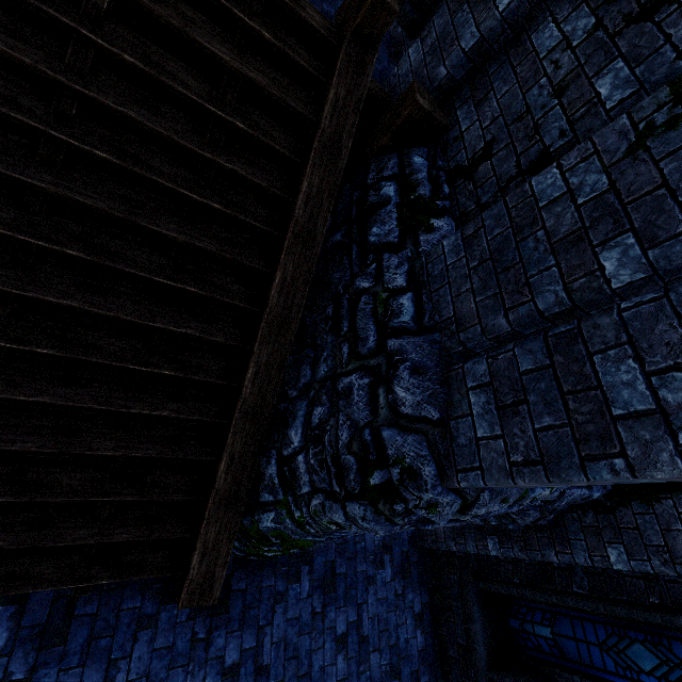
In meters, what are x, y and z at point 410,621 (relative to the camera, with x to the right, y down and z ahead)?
(1.07, 4.31, 5.23)

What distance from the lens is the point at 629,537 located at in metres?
3.70

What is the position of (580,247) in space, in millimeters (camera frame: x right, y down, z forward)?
(1365, -532, 1946)

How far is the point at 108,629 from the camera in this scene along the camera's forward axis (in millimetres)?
3289

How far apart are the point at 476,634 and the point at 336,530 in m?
3.63

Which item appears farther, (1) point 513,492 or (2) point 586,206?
(1) point 513,492

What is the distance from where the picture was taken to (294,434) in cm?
322

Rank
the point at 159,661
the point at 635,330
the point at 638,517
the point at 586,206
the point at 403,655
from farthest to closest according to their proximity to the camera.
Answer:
the point at 403,655 → the point at 638,517 → the point at 159,661 → the point at 586,206 → the point at 635,330

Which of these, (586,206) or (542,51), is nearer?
(586,206)

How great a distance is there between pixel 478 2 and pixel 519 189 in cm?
230

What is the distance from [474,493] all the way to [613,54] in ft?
10.5

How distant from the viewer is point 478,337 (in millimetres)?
2371

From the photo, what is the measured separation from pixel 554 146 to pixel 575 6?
121 centimetres

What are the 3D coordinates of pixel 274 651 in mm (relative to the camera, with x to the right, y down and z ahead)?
(-788, 3676, 4035)

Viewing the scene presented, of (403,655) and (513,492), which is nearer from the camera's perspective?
(513,492)

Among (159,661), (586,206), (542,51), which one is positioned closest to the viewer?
(586,206)

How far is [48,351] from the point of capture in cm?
258

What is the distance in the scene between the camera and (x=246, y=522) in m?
3.53

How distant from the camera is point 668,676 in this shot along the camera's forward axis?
12.0 ft

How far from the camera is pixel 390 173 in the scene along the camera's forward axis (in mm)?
3547

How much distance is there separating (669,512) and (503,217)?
11.8ft

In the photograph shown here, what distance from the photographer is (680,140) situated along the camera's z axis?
1685 mm

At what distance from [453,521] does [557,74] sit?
3.66m
